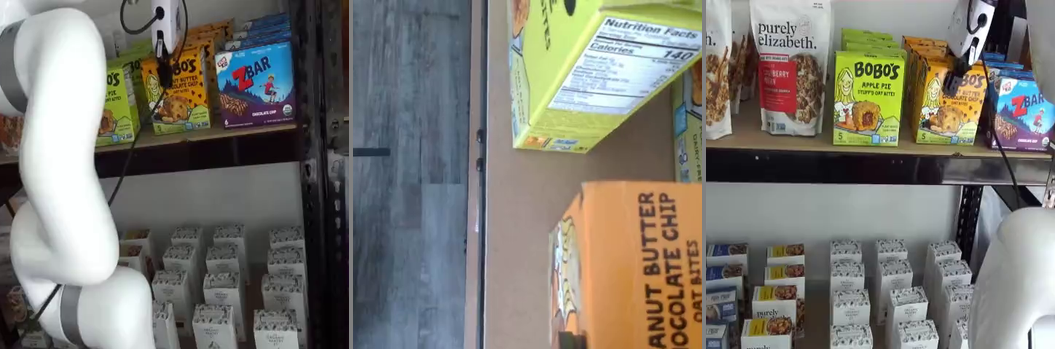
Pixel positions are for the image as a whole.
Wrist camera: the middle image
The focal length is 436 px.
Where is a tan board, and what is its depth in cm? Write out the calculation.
Location: (529, 217)
Opposite edges: (487, 174), (673, 176)
Size in the image = sqrt((673 - 487)^2 + (176 - 174)^2) = 186 px
Physical size ≈ 12.3 cm
Distance = focal length * physical size / size in the image = 436 * 12.3 / 186 = 28.8 cm
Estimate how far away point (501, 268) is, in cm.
26.0
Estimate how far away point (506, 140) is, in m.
0.28
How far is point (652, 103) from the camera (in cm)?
30.1
